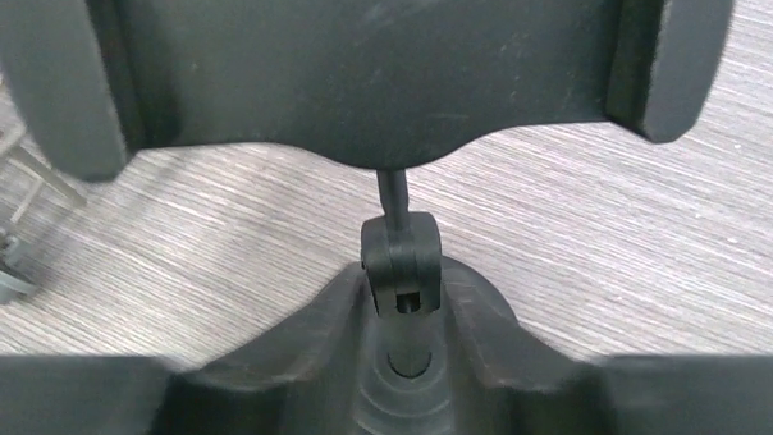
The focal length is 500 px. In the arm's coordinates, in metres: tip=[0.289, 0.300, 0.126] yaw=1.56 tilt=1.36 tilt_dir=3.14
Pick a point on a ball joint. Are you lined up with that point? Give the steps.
Ball joint: at (403, 269)
Where the gripper would land if lowered straight down: (402, 283)
Error right in the image ~ 0.002 m
Error up in the image ~ -0.009 m (as if seen from straight overhead; perspective puts the point's pixel above the landing spot)
Image right, in the arm's axes = (cos(yaw), sin(yaw)) = (cos(1.56), sin(1.56)) = (0.011, 1.000)
Image up, in the arm's axes = (-sin(yaw), cos(yaw)) = (-1.000, 0.011)
Move = error right * image right + error up * image up = 0.002 * (0.011, 1.000) + (-0.009) * (-1.000, 0.011) = (0.009, 0.002) m
Target = tip + move = (0.289, 0.300) + (0.009, 0.002) = (0.298, 0.302) m
Distance to move = sqrt(0.009**2 + 0.002**2) = 0.009 m
Lined up (within 0.02 m)? 0.009 < 0.02, so yes
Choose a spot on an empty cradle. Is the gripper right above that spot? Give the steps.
Empty cradle: at (373, 32)
Where the gripper would land if lowered straight down: (402, 283)
Error right in the image ~ 0.001 m
Error up in the image ~ -0.004 m
Image right, in the arm's axes = (cos(yaw), sin(yaw)) = (cos(1.56), sin(1.56)) = (0.011, 1.000)
Image up, in the arm's axes = (-sin(yaw), cos(yaw)) = (-1.000, 0.011)
Move = error right * image right + error up * image up = 0.001 * (0.011, 1.000) + (-0.004) * (-1.000, 0.011) = (0.004, 0.001) m
Target = tip + move = (0.289, 0.300) + (0.004, 0.001) = (0.293, 0.301) m
Distance to move = sqrt(0.004**2 + 0.001**2) = 0.004 m
Lined up (within 0.02 m)? 0.004 < 0.02, so yes
